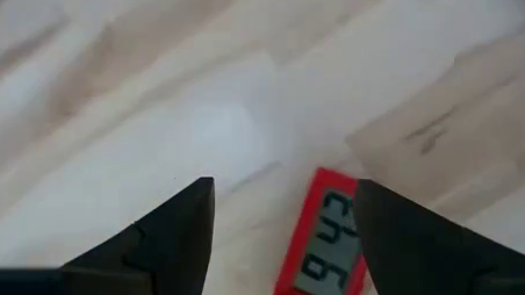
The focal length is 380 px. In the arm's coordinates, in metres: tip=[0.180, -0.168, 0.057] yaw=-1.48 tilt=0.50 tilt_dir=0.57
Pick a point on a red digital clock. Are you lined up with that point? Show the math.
Red digital clock: at (323, 272)
Going straight down, the gripper lands at: (308, 182)
Offset right in the image ~ 0.006 m
Offset up in the image ~ -0.040 m
Image right, in the arm's axes = (cos(yaw), sin(yaw)) = (cos(-1.48), sin(-1.48)) = (0.091, -0.996)
Image up, in the arm's axes = (-sin(yaw), cos(yaw)) = (0.996, 0.091)
Move = offset right * image right + offset up * image up = 0.006 * (0.091, -0.996) + (-0.040) * (0.996, 0.091) = (-0.039, -0.010) m
Target = tip + move = (0.180, -0.168) + (-0.039, -0.010) = (0.141, -0.178) m
Length of the move = sqrt((-0.039)**2 + (-0.010)**2) = 0.040 m
Lined up (within 0.02 m)? 0.040 >= 0.02, so no
